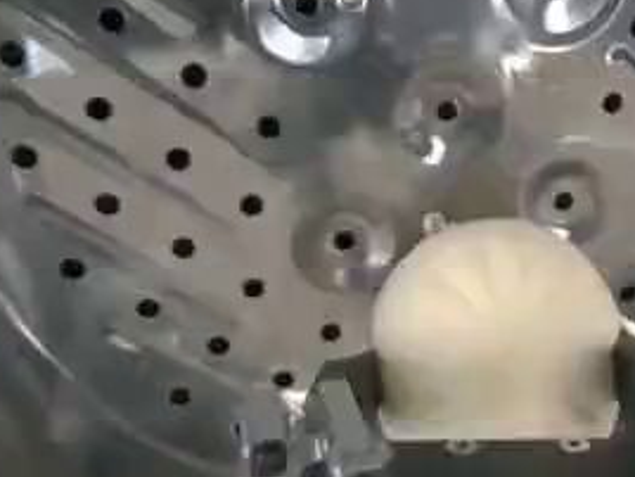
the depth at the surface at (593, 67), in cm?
Close to 22.2 cm.
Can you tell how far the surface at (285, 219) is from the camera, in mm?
That's 237 mm.
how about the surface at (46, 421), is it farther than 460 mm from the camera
No
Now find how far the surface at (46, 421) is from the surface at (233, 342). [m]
My estimate is 0.055 m.
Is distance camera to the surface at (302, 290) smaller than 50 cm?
Yes
